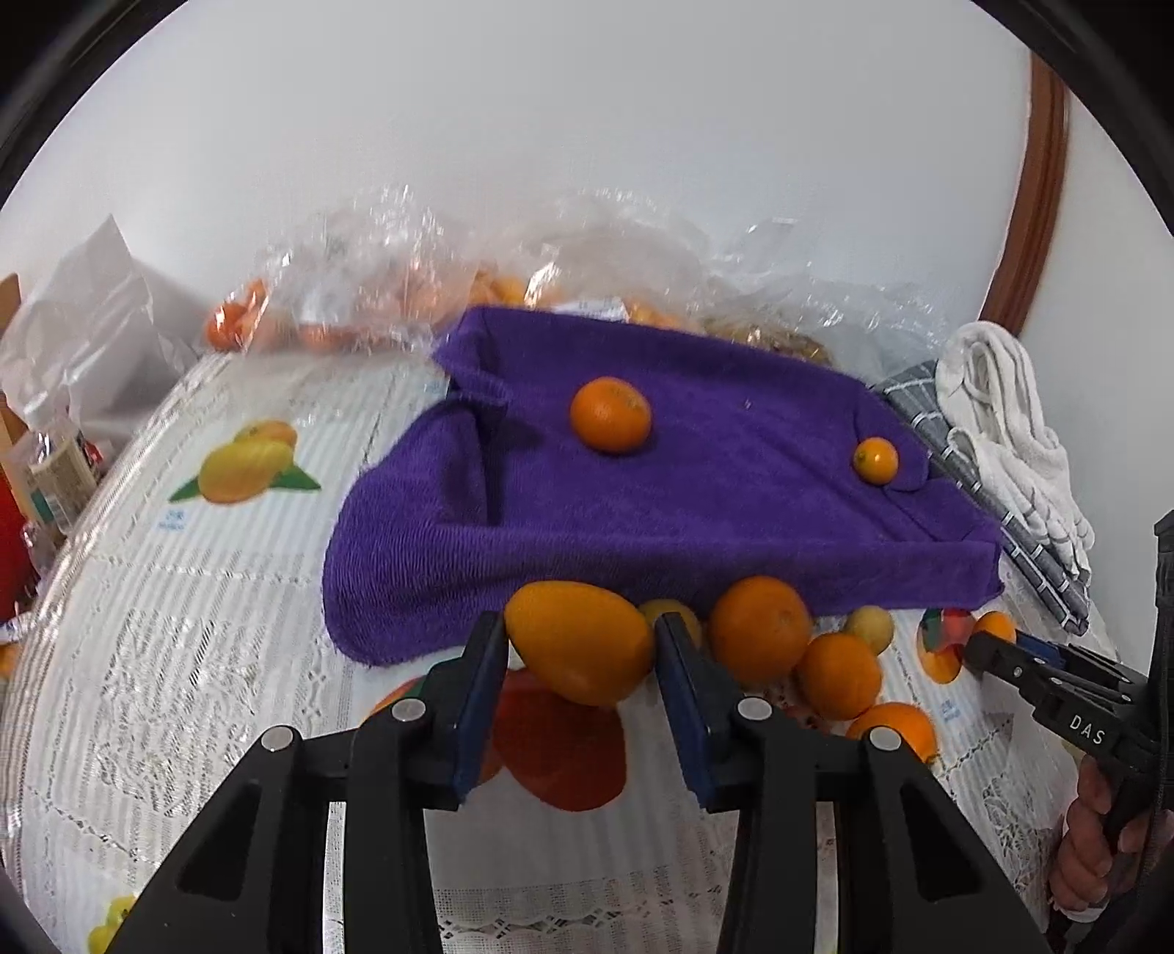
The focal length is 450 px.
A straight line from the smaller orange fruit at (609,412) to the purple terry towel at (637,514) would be 52 millimetres long.
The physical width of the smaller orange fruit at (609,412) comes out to 41 millimetres.
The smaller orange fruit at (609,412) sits 214 millimetres from the camera.
